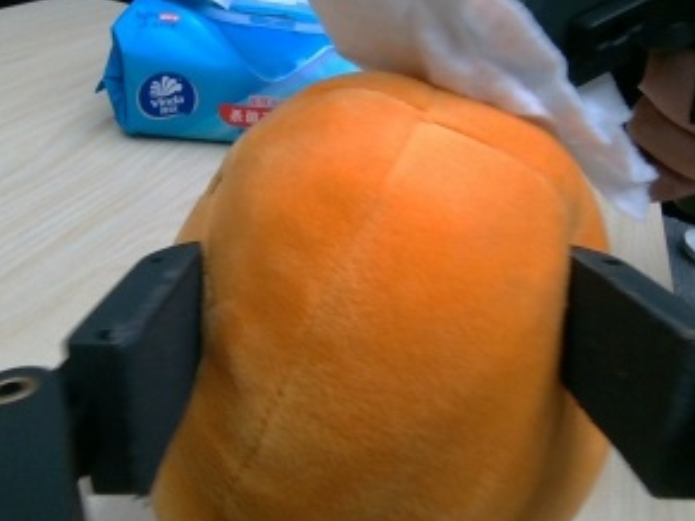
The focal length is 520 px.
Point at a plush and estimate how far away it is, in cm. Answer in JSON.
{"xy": [390, 216], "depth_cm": 7.7}
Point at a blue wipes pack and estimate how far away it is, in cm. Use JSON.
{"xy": [223, 44], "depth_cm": 30.7}
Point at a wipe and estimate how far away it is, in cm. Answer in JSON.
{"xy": [423, 20], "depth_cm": 10.0}
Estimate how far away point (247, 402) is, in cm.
7.9
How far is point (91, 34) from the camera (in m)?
0.47
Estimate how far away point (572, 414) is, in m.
0.09
